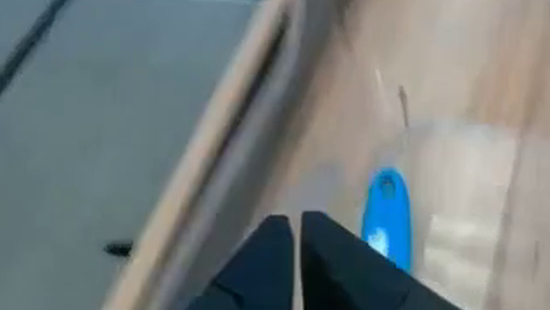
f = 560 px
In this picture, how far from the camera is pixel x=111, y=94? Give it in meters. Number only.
1.59
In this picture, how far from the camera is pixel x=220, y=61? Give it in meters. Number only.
1.54
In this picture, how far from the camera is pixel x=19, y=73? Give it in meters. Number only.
1.76
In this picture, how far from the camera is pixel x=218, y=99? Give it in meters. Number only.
0.26
